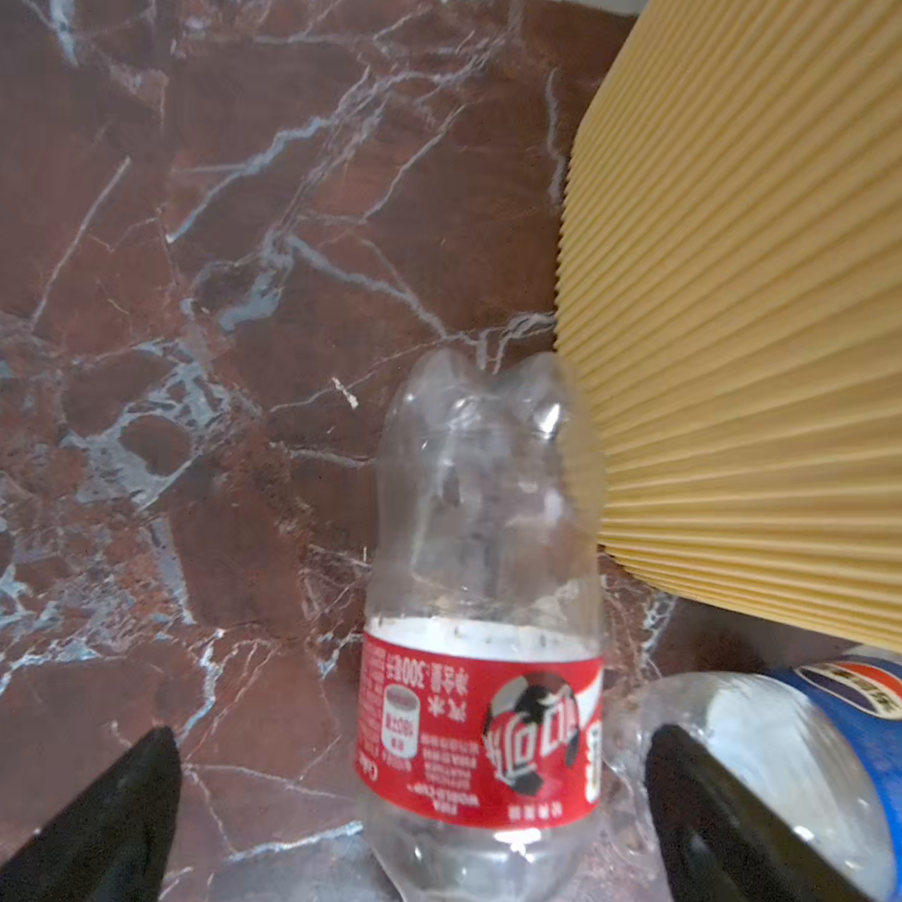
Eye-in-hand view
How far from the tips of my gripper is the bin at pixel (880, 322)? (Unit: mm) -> 102 mm.
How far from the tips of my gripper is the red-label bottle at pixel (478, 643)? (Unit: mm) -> 27 mm.
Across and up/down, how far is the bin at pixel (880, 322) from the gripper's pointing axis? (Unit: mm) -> 72 mm to the right; 70 mm up.
